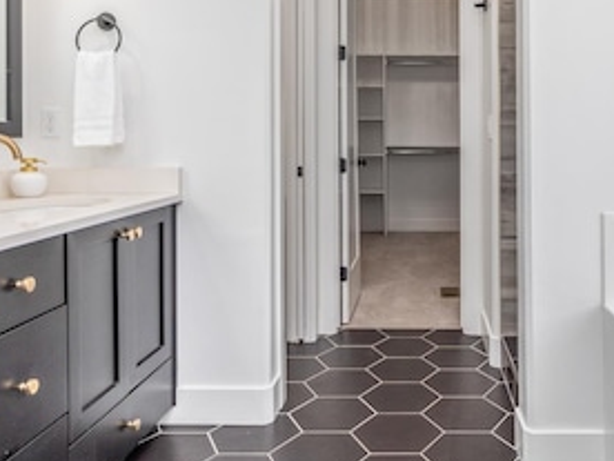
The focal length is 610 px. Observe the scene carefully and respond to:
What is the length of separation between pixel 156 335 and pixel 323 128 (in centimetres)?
135

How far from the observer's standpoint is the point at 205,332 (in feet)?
7.80

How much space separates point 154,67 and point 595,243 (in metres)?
1.63

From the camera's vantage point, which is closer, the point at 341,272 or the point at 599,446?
the point at 599,446

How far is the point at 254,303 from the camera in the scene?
7.65ft

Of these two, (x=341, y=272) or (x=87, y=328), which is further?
(x=341, y=272)

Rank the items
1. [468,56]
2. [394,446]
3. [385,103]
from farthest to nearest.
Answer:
[385,103] > [468,56] > [394,446]

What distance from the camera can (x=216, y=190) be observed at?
2.31m

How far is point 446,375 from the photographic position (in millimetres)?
2624

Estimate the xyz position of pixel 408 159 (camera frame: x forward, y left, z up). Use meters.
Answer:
(6.55, -1.13, 0.78)

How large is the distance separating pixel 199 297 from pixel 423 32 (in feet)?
15.1

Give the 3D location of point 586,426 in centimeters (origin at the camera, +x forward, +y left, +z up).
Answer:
(182, -85, -59)

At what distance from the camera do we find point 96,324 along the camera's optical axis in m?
1.86

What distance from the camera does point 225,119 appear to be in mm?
2261

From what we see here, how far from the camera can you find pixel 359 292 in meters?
3.88

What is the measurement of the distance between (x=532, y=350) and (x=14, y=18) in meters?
2.05

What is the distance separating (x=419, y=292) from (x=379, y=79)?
289 centimetres

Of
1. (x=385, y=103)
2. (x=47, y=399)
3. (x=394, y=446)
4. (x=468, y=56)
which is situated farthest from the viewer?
(x=385, y=103)

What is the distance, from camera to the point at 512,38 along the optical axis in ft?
8.00

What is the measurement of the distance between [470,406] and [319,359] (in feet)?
2.69

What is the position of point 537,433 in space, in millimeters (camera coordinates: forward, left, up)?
(1839, -705, -609)

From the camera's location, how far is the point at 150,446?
2.27 m

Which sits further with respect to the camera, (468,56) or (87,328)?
(468,56)
